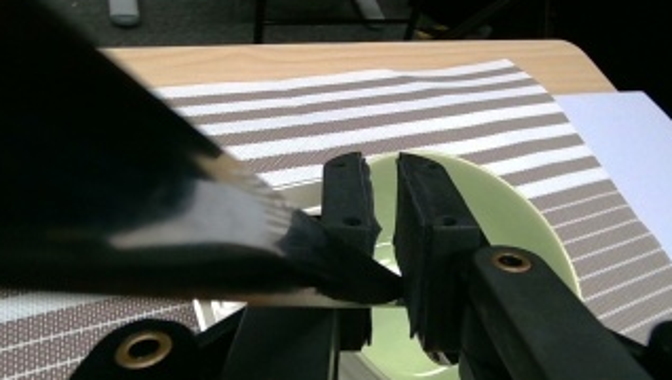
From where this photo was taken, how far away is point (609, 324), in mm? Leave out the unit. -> 275
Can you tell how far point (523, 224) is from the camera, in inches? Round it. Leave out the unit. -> 9
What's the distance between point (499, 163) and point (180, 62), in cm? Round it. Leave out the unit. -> 24
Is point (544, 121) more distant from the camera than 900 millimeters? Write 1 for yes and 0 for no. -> 0
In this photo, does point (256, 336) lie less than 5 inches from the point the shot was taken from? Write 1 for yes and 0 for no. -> 1
